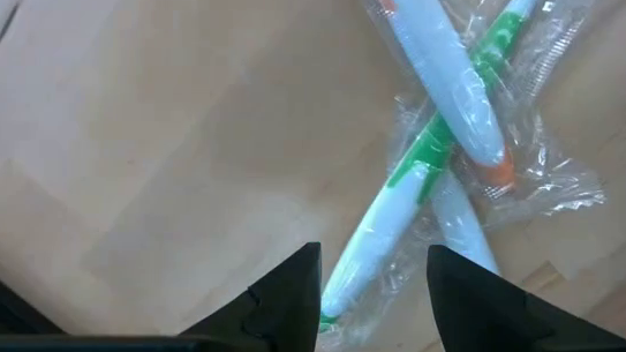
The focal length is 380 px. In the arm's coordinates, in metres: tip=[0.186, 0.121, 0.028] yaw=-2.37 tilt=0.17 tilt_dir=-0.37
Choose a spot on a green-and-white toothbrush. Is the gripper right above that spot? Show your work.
Green-and-white toothbrush: pixel (399, 199)
Going straight down, the gripper lands at: (375, 251)
Error right in the image: about 0.008 m
Error up in the image: about 0.018 m
Image right, in the arm's axes = (cos(yaw), sin(yaw)) = (cos(-2.37), sin(-2.37)) = (-0.717, -0.697)
Image up, in the arm's axes = (-sin(yaw), cos(yaw)) = (0.697, -0.717)
Move = error right * image right + error up * image up = 0.008 * (-0.717, -0.697) + 0.018 * (0.697, -0.717) = (0.007, -0.018) m
New position = tip + move = (0.186, 0.121) + (0.007, -0.018) = (0.193, 0.103) m
Distance to move = sqrt(0.007^2 + (-0.018)^2) = 0.019 m
Lined up (within 0.02 m)? 0.019 < 0.02, so yes
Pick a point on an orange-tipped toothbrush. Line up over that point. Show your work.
Orange-tipped toothbrush: pixel (454, 90)
Going straight down, the gripper lands at: (375, 251)
Error right in the image: about 0.021 m
Error up in the image: about 0.051 m
Image right, in the arm's axes = (cos(yaw), sin(yaw)) = (cos(-2.37), sin(-2.37)) = (-0.717, -0.697)
Image up, in the arm's axes = (-sin(yaw), cos(yaw)) = (0.697, -0.717)
Move = error right * image right + error up * image up = 0.021 * (-0.717, -0.697) + 0.051 * (0.697, -0.717) = (0.020, -0.051) m
New position = tip + move = (0.186, 0.121) + (0.020, -0.051) = (0.206, 0.070) m
Distance to move = sqrt(0.020^2 + (-0.051)^2) = 0.055 m
Already lined up (within 0.02 m)? 0.055 >= 0.02, so no
